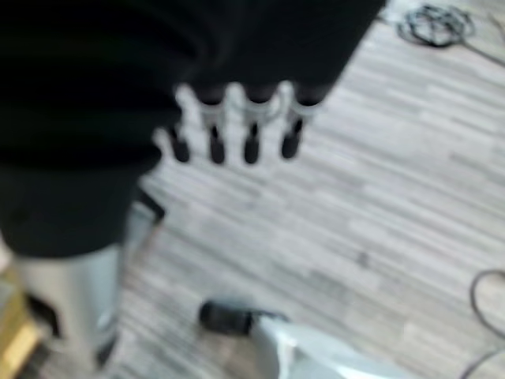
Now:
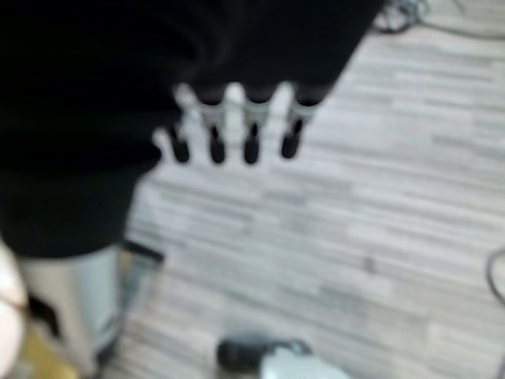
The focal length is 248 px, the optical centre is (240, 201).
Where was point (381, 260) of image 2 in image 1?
[375, 257]
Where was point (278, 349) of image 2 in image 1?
[260, 317]
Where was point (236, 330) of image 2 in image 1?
[223, 293]
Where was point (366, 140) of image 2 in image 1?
[386, 143]
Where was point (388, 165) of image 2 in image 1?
[402, 171]
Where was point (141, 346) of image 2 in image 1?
[128, 290]
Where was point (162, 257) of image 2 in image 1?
[163, 212]
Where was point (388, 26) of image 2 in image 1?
[432, 39]
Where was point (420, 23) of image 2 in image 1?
[463, 43]
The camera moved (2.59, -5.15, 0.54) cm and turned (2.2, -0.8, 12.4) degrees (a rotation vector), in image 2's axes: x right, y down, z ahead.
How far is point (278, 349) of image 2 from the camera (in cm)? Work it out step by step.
Match in image 1: (260, 317)
Lens distortion: small
Corrected for the turn = (260, 317) rotated by (-2.2, 0.8, -12.4) degrees = (290, 321)
Parallax in y = 321 - 349 = -28 px
Pixels from centre = 321 - 201 = 120 px
Depth = (focal length · move down - pixels from centre · move ahead) / parallax = (248 · (-5.15) - 120 · 0.54) / (-28) = (-1277.2 - 64.8) / (-28) = -1342 / (-28) = 47.9 cm
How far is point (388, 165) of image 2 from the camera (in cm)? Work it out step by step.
Match in image 1: (402, 171)
Lens distortion: small
Corrected for the turn = (402, 171) rotated by (-2.2, 0.8, -12.4) degrees = (397, 146)
Parallax in y = 146 - 165 = -19 px
Pixels from centre = 146 - 201 = -55 px
Depth = (focal length · move down - pixels from centre · move ahead) / parallax = (248 · (-5.15) - (-55) · 0.54) / (-19) = (-1277.2 - (-29.7)) / (-19) = -1247.5 / (-19) = 65.7 cm
